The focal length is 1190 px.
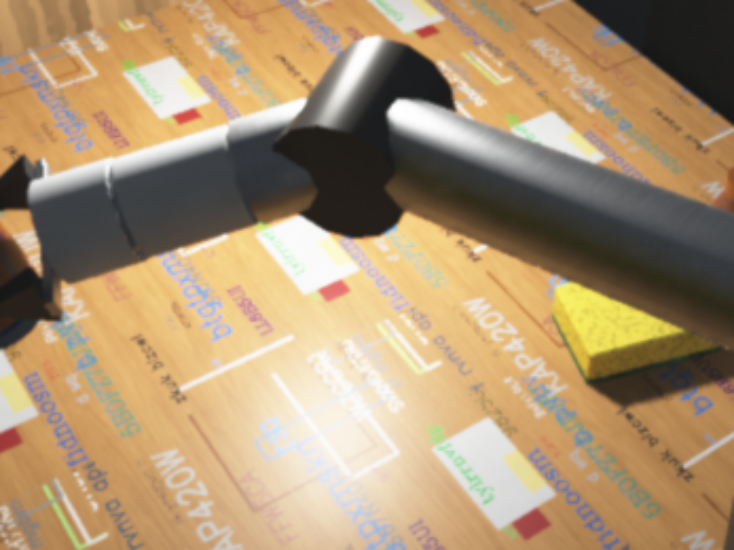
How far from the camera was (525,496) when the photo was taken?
0.809m

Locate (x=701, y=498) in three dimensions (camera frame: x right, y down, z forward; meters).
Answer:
(0.229, 0.155, 0.801)

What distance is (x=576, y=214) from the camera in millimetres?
564

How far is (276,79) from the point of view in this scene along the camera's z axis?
114.1 cm

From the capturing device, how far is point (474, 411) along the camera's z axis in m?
0.861

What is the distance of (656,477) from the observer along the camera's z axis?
81.4cm

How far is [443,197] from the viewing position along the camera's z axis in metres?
0.615

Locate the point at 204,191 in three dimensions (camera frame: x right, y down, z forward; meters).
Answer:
(-0.086, -0.045, 0.661)

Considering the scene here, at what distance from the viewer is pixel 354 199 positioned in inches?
25.95

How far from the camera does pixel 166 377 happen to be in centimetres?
89.4

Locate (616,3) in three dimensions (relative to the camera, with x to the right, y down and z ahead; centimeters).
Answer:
(50.5, -55.5, 237.0)

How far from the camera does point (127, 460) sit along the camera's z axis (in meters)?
0.845
